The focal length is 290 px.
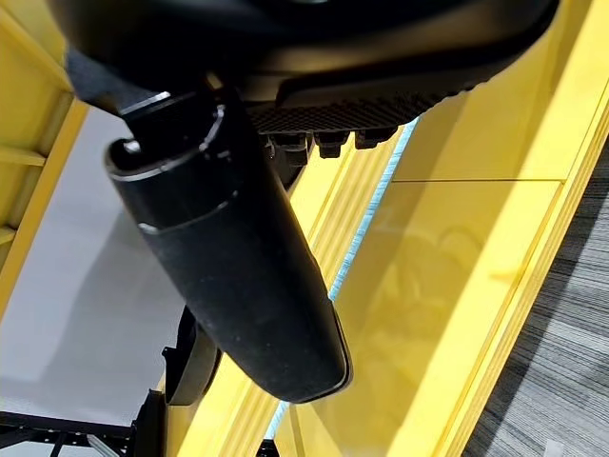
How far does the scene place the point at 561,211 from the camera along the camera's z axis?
404 mm

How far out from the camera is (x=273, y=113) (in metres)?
0.067

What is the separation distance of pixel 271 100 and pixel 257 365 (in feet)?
0.217

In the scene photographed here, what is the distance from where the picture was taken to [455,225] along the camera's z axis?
0.570 m

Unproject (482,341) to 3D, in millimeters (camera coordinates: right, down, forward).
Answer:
(273, 158, 436)

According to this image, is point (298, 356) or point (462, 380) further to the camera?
point (462, 380)

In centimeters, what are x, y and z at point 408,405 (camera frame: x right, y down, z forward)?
(19.0, 30.1, 51.5)

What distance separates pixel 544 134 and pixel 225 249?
60.2cm

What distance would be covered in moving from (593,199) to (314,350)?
731 mm

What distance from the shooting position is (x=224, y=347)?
7.5 centimetres

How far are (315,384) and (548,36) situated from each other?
753 millimetres

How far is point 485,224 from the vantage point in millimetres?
507

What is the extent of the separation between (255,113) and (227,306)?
0.045 m

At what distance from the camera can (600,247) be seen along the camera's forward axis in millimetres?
511

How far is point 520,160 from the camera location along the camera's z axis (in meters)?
0.492

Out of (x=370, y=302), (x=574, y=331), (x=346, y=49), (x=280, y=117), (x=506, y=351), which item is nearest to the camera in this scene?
(x=346, y=49)

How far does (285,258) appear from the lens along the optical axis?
0.066 m

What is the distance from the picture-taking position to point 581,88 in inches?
17.20

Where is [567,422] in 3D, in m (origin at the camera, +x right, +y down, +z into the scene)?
(0.441, 0.308, 0.468)

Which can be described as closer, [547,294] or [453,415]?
[453,415]

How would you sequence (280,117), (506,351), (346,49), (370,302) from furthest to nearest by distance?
(370,302), (506,351), (280,117), (346,49)

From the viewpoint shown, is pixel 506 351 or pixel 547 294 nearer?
pixel 506 351
